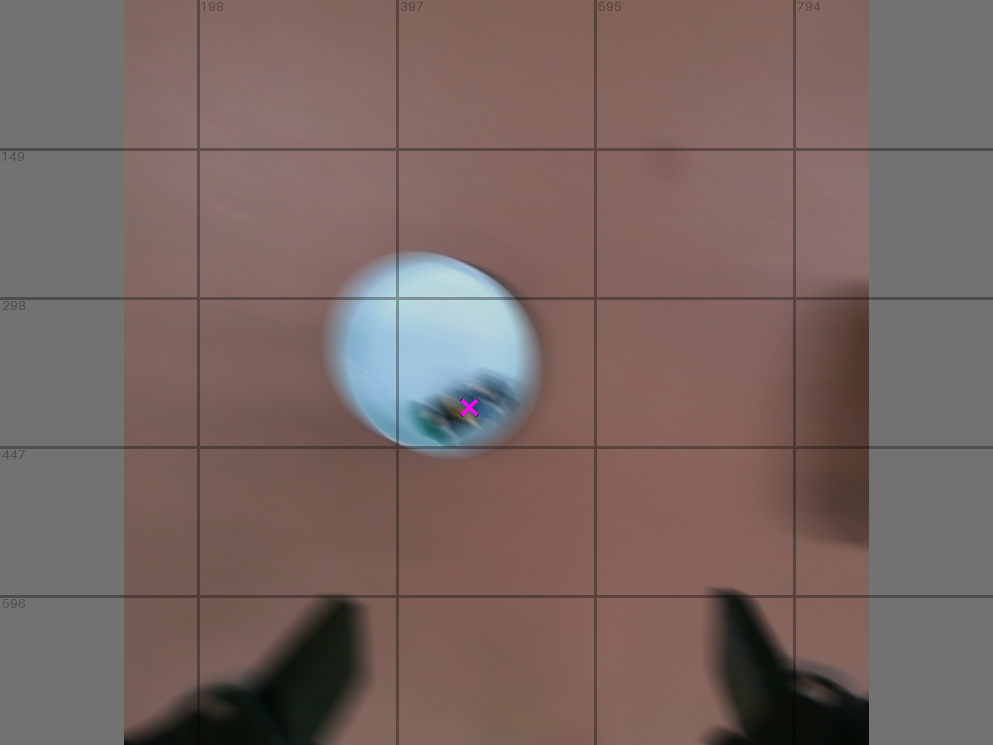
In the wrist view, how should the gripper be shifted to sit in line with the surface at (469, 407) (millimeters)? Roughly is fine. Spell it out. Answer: left by ninety-one millimetres, up by three millimetres
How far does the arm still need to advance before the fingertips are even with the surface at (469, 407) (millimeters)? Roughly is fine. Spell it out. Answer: three hundred eighty-two millimetres
